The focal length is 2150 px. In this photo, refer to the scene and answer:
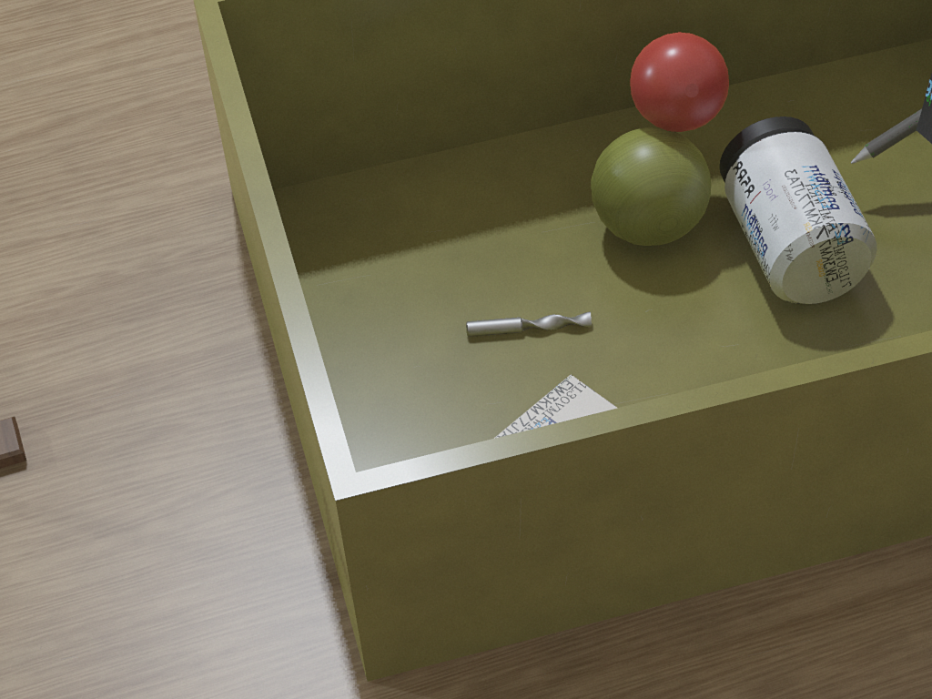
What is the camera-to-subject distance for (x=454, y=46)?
1380 mm

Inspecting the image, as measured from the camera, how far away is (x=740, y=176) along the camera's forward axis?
4.398 ft

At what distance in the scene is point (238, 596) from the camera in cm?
122.7

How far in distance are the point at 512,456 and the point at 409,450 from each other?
224 mm

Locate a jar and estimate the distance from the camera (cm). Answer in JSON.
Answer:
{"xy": [796, 211], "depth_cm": 129.9}

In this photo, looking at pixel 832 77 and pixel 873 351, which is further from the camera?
pixel 832 77

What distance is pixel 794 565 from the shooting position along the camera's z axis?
3.978 feet

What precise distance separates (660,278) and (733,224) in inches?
2.63

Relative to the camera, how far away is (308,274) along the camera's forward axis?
4.529ft

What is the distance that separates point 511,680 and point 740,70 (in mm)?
495

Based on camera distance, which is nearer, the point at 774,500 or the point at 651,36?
the point at 774,500

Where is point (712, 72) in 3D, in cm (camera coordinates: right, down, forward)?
(15.1, -17.0, 131.9)

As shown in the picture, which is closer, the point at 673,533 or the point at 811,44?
the point at 673,533

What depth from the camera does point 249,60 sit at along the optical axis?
134.3cm

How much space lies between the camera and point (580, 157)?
1435mm

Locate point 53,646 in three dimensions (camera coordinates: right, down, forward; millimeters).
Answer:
(-233, 168, 1212)

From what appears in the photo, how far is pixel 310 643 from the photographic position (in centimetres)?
120.4

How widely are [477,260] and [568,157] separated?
0.357 feet
